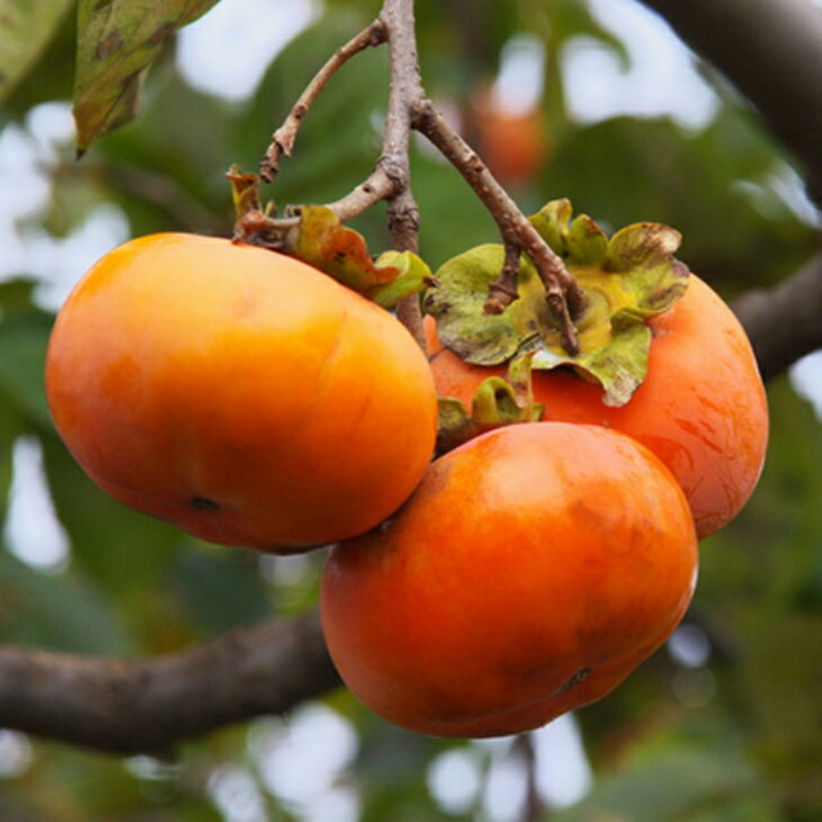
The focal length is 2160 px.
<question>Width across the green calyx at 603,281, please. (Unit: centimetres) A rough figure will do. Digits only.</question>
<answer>5</answer>
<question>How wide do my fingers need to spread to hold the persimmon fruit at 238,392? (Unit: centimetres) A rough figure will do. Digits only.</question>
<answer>7</answer>
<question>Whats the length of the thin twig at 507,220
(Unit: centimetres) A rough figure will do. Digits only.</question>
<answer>6</answer>
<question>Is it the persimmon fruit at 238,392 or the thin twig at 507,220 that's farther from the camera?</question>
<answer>thin twig</answer>
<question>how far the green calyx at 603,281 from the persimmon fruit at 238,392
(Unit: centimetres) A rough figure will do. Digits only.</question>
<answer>11</answer>
